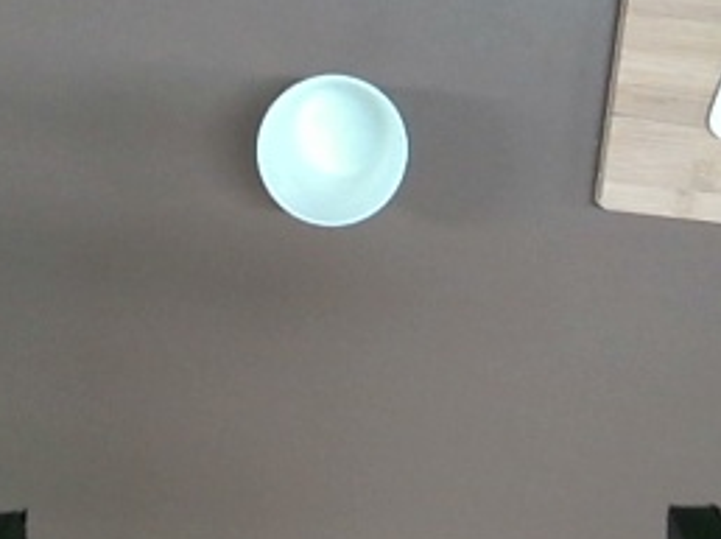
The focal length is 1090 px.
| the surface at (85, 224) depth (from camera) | 0.64 m |
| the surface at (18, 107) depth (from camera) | 0.63 m |
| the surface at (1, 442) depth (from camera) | 0.68 m |
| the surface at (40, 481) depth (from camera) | 0.68 m |
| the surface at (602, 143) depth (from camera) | 0.61 m |
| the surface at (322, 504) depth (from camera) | 0.68 m |
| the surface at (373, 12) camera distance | 0.61 m |
